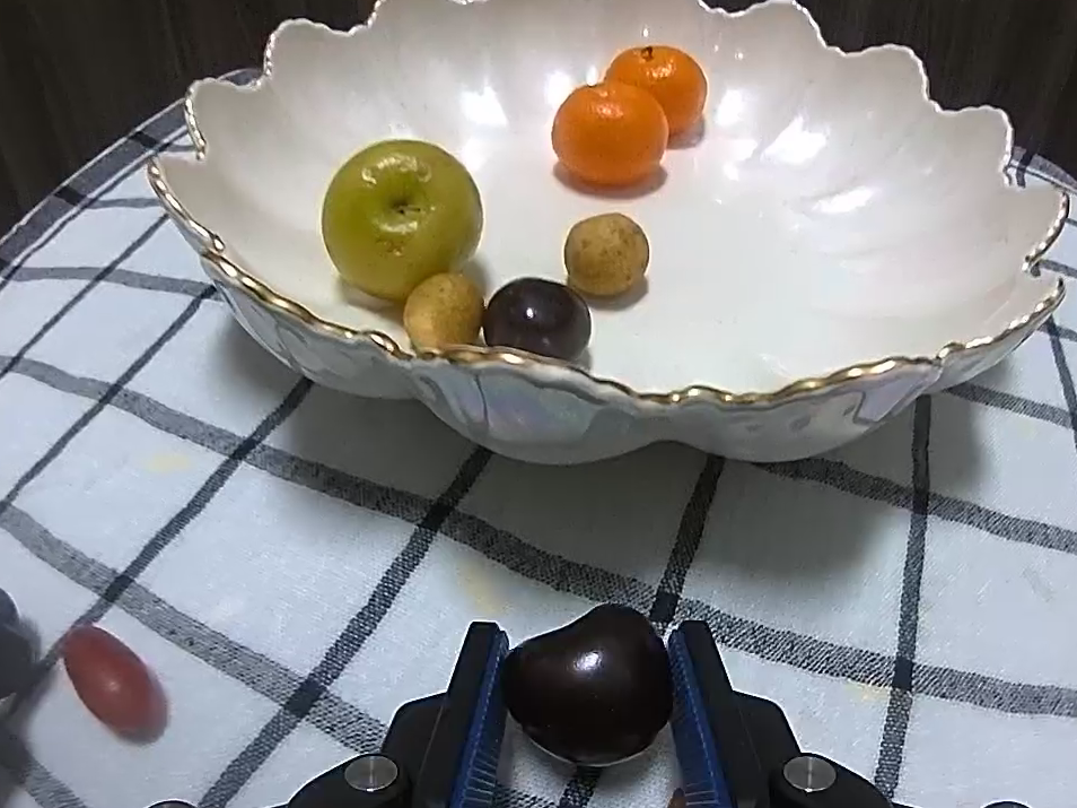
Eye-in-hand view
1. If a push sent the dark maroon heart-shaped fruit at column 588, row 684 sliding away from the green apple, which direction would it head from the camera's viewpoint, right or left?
right
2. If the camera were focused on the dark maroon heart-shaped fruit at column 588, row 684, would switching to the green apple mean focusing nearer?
no
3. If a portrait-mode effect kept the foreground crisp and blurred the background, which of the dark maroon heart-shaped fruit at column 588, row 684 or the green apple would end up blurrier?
the green apple
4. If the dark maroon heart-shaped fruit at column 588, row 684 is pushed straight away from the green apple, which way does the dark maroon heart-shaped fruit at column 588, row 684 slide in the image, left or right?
right
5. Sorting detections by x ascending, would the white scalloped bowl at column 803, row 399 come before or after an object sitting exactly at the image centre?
after
